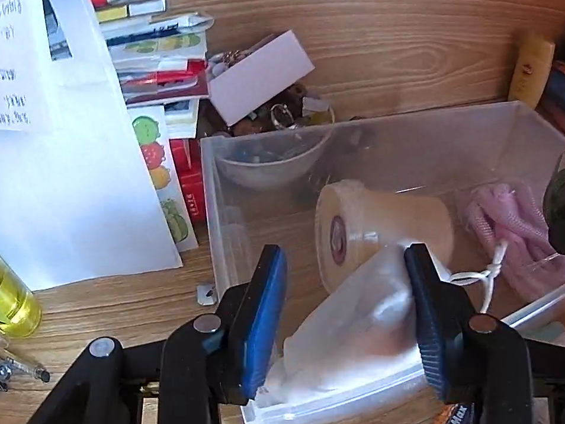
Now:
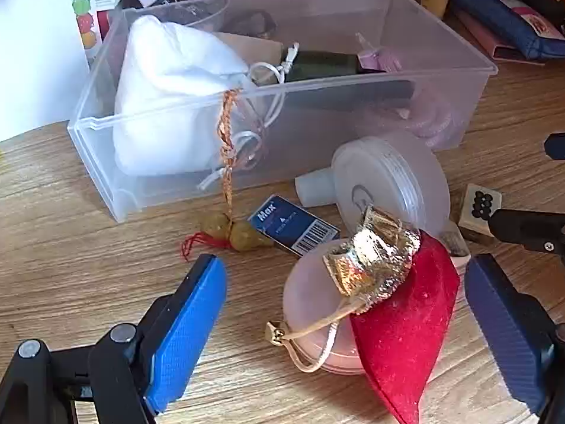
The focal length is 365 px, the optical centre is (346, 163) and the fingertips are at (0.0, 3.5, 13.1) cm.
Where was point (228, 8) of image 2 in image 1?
[336, 128]
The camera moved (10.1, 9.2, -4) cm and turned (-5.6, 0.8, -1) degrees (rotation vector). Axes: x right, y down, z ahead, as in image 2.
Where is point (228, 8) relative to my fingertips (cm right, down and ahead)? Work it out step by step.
Match in image 1: (336, 128)
Lens distortion: too large to triangulate
Estimated depth ≈ 28.4 cm
Right of the camera ≈ -10.2 cm
Down from the camera ≈ -13.4 cm
Offset = (right, down, depth) - fingertips = (-10.2, -13.4, 28.4) - (0.0, 3.5, 13.1) = (-10.2, -16.9, 15.3) cm
If I closed now, would that point be between the fingertips? no
